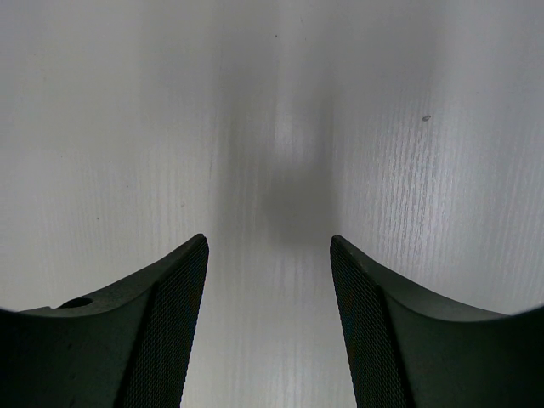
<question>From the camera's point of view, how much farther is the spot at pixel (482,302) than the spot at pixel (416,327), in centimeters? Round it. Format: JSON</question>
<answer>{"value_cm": 12}</answer>
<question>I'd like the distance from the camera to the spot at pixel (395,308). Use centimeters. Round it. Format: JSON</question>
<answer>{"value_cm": 7}</answer>
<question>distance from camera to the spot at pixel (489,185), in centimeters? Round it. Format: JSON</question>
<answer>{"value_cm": 16}</answer>
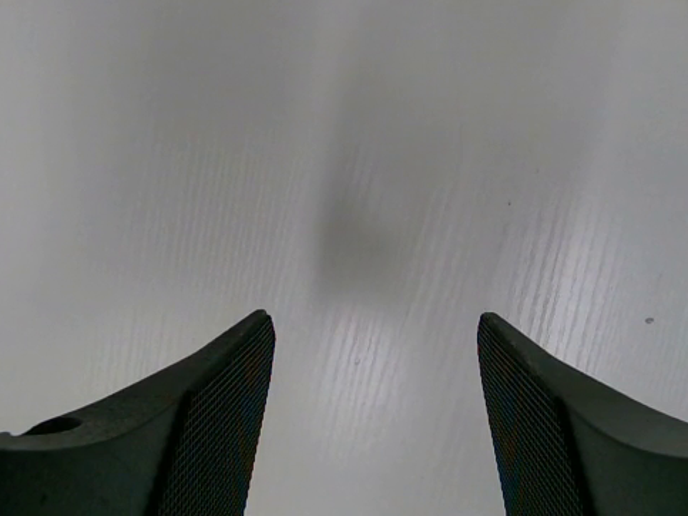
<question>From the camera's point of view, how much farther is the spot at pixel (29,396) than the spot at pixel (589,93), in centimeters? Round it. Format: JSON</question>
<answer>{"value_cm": 6}</answer>
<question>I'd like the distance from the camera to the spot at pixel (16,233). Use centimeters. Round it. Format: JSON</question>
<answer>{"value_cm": 28}</answer>
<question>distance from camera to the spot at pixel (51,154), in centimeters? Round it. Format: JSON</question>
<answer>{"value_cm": 27}</answer>
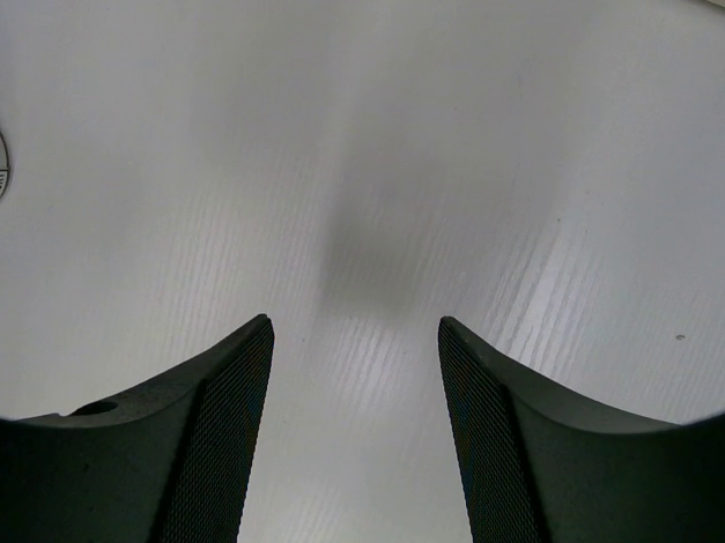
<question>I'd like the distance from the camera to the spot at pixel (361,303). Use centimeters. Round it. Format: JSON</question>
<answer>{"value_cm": 24}</answer>
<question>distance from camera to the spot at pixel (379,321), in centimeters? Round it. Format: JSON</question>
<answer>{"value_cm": 24}</answer>
